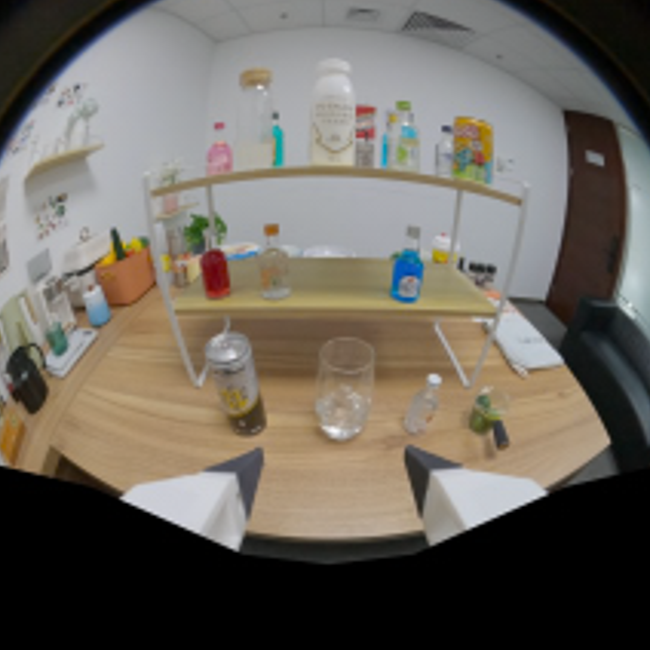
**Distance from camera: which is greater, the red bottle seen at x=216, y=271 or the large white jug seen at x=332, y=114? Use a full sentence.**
As for the red bottle seen at x=216, y=271 and the large white jug seen at x=332, y=114, the farther away is the red bottle.

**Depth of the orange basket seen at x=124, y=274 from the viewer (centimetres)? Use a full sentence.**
The scene depth at the orange basket seen at x=124, y=274 is 61.5 centimeters.

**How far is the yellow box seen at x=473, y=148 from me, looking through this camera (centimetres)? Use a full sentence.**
The distance between the lens and the yellow box seen at x=473, y=148 is 22.9 centimeters.

